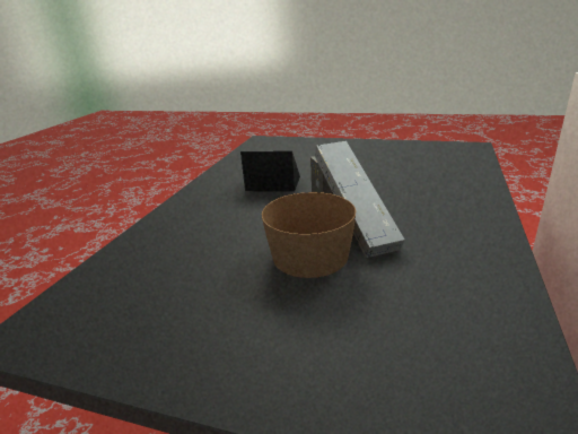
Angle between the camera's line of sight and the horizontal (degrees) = 27
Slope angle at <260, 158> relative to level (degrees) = 90
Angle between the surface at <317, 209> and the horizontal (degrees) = 82
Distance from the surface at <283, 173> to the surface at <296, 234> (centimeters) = 35
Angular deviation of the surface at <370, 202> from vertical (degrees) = 65
